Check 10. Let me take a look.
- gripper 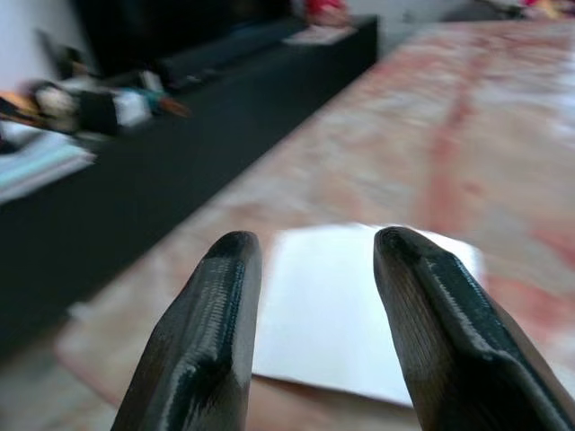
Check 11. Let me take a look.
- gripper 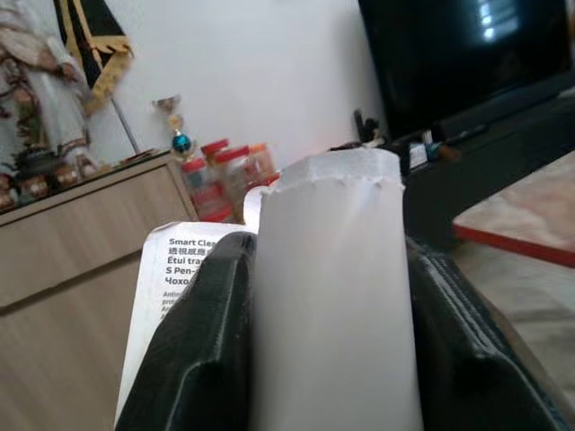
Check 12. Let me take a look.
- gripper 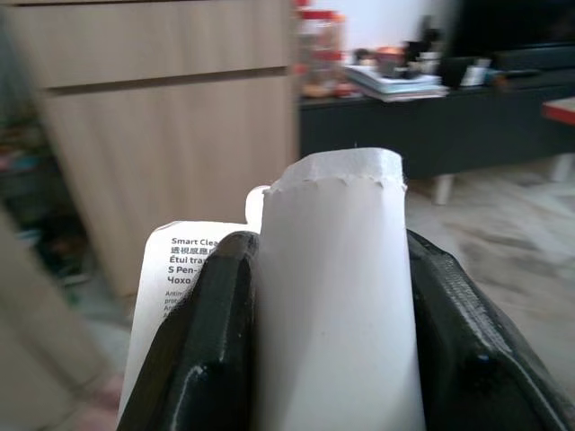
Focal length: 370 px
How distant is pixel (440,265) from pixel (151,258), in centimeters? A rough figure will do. around 8 cm
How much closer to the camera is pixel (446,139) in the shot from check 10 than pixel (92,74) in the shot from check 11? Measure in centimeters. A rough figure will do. 75 cm
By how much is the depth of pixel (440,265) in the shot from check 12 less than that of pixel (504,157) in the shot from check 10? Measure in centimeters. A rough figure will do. 23 cm
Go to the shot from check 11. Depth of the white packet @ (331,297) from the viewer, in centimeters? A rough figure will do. around 6 cm
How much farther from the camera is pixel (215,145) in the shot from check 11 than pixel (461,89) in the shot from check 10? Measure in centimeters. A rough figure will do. 70 cm
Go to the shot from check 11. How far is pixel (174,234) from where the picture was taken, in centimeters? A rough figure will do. around 11 cm
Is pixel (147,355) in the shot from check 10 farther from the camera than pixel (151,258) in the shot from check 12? no
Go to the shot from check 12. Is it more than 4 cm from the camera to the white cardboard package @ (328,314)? yes
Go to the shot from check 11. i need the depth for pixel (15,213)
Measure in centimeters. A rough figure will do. around 69 cm
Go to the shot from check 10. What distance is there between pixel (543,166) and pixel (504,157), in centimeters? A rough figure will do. around 3 cm
